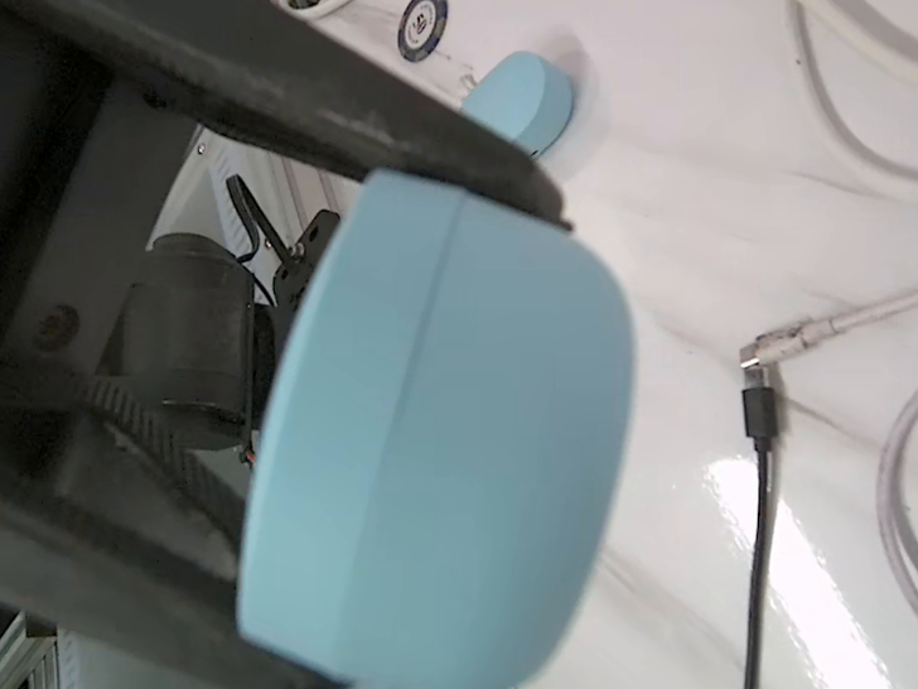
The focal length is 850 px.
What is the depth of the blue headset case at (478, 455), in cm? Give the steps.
Physical size: about 2.7 cm
Edges: (272, 402), (616, 491)
Apparent size = sqrt((616 - 272)^2 + (491 - 402)^2) = 355 px
Depth = focal length * physical size / apparent size = 850 * 2.7 / 355 = 6.5 cm
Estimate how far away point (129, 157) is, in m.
0.128
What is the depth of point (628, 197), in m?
0.352
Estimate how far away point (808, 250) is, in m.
0.288
